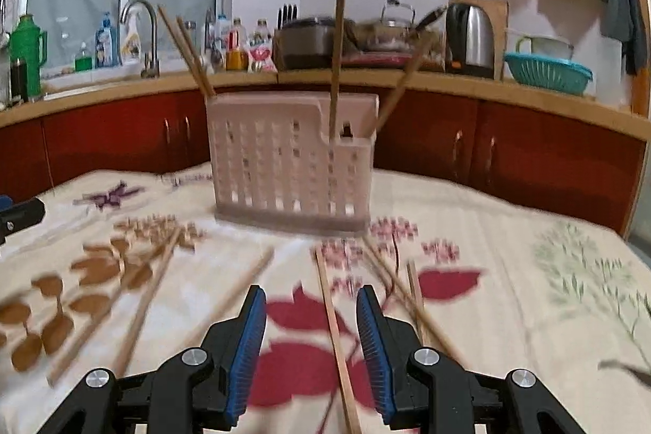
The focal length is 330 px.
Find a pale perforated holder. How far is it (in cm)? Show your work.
Location: (293, 161)
Opposite edges: (284, 231), (292, 92)
Apparent size = √((292 − 284)² + (231 − 92)²) = 139 px
Real size ≈ 14.9 cm
Distance from the camera = focal length × real size / apparent size = 330 × 14.9 / 139 = 35.4 cm
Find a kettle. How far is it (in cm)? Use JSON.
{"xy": [471, 36], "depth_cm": 69.6}
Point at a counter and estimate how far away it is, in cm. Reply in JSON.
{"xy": [497, 94], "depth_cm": 55.7}
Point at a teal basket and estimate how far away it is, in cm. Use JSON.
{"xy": [548, 73], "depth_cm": 66.1}
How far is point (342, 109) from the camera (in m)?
0.351
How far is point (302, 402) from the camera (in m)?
0.167
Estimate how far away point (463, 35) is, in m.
0.702
